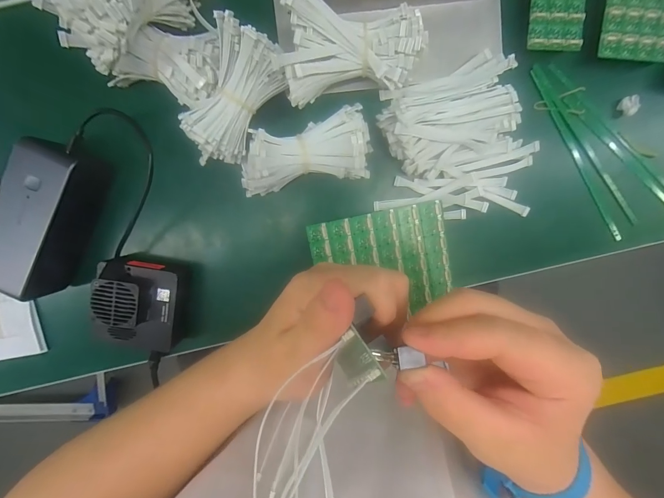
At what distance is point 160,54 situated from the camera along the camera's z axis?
26.1 cm

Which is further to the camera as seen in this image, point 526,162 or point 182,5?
point 526,162

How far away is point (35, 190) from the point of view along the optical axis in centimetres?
25.7

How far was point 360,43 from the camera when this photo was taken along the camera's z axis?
0.253 m

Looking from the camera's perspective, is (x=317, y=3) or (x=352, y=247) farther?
(x=352, y=247)

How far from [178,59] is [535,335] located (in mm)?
306

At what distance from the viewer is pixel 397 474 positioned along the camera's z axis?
0.687 feet

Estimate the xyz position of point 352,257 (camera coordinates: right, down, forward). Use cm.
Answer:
(1.9, 0.7, 30.6)

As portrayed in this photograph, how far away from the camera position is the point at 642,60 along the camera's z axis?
0.951 feet

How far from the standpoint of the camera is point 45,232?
263 mm

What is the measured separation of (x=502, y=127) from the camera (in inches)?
11.69

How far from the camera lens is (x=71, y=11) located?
207 millimetres

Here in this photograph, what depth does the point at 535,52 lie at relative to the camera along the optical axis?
0.969ft

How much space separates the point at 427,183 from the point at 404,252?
0.231 feet

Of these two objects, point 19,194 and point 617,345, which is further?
point 617,345

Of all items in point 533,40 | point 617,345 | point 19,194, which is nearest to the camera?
point 19,194

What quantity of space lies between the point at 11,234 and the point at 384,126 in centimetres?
31.9

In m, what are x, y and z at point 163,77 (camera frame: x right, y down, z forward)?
(-0.139, -0.141, 0.270)

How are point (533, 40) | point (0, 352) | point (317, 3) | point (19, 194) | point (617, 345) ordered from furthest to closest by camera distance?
point (617, 345) > point (0, 352) > point (533, 40) > point (19, 194) > point (317, 3)

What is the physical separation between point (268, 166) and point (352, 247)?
104 millimetres

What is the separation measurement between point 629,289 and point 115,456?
1819 mm

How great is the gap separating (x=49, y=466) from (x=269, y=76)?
1.127 feet

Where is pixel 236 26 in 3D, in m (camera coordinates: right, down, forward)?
(-0.069, -0.163, 0.238)
